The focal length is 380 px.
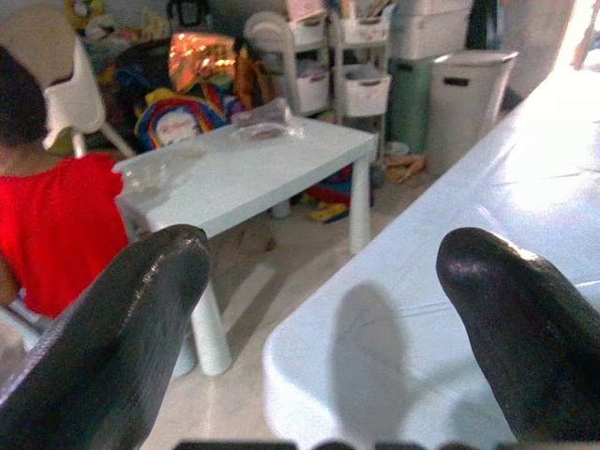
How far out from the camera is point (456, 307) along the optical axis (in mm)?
98

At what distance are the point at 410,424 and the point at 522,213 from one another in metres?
0.196

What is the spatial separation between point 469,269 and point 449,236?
0.013 m

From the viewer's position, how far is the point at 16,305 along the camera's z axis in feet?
2.493

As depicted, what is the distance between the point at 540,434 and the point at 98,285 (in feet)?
0.274

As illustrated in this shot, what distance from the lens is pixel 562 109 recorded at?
0.495 meters

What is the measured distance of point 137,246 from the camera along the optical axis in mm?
77

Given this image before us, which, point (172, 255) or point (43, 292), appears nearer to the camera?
point (172, 255)

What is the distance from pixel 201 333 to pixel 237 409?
19.8 centimetres

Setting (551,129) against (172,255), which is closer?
(172,255)

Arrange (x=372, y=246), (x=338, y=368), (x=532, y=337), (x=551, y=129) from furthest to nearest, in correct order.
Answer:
(x=551, y=129)
(x=372, y=246)
(x=338, y=368)
(x=532, y=337)

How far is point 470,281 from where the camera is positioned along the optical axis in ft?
0.290

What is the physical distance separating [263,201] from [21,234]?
464 millimetres

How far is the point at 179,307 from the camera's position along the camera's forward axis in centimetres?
8.3

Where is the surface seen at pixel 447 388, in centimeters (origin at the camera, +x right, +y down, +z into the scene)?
(6.0, 6.9, 15.9)

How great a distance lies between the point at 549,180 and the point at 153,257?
1.129ft

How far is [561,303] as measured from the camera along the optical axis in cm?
6.7

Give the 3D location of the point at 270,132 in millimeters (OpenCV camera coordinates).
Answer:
(-102, -282, 1182)

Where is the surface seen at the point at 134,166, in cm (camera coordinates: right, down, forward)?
(-46.9, -16.0, 106.0)

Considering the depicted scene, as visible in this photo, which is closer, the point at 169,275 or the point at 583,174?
the point at 169,275

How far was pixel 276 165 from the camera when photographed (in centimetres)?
100.1

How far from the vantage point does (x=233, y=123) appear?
4.143ft

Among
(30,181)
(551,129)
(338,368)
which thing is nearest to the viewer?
(338,368)
